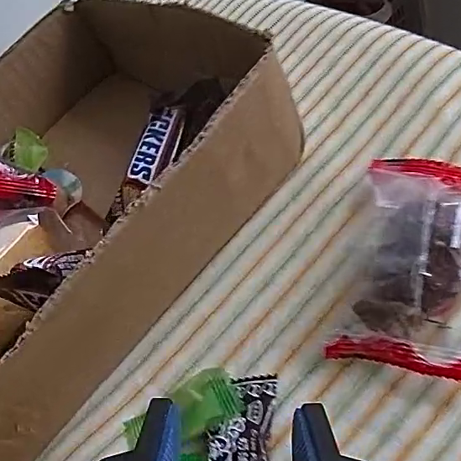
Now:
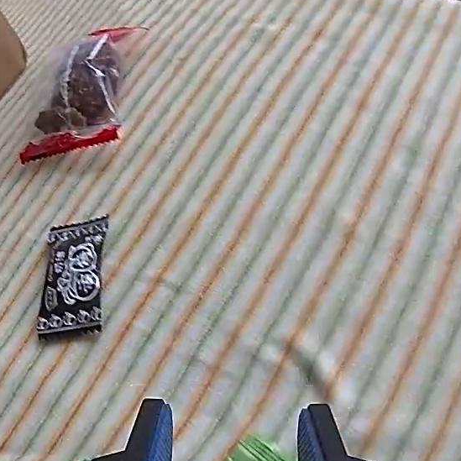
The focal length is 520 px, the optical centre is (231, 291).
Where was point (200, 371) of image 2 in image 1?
out of view
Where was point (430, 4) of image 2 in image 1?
out of view
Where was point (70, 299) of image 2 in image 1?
out of view
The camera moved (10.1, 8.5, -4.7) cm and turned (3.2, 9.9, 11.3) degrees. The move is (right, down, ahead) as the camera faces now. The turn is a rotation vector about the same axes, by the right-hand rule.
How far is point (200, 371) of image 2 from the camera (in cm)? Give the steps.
Same point in image 1: out of view, so can't triangulate
Depth ≈ 16.0 cm
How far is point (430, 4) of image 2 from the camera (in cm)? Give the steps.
Same point in image 1: out of view, so can't triangulate
Depth ≈ 20.5 cm
